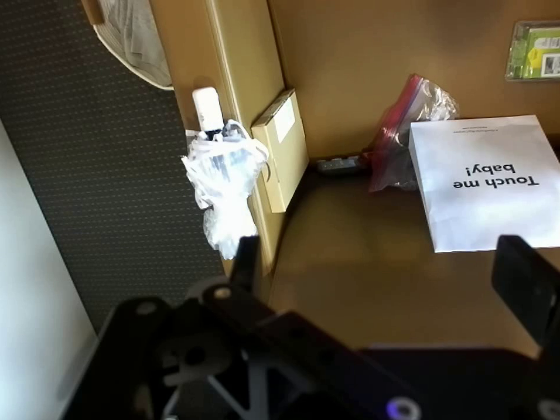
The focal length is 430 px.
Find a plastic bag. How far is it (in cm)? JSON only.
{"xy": [426, 103], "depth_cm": 82.0}
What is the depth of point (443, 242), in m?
0.660
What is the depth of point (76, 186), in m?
1.769
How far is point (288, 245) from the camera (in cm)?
79.6
